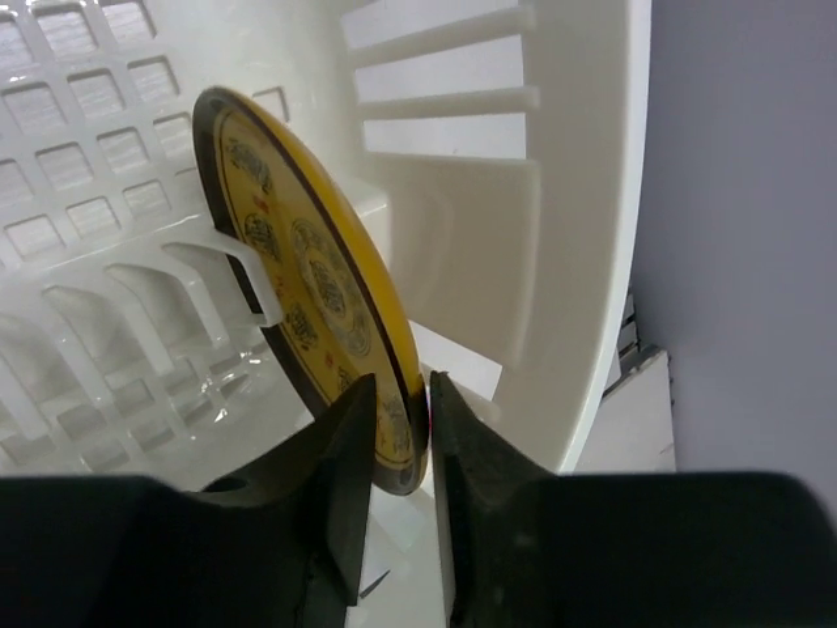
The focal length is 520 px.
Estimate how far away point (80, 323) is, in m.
0.22
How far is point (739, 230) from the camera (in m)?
0.37
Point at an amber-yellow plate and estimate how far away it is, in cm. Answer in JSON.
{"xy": [307, 262], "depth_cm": 18.0}
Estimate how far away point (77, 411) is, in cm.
22.5
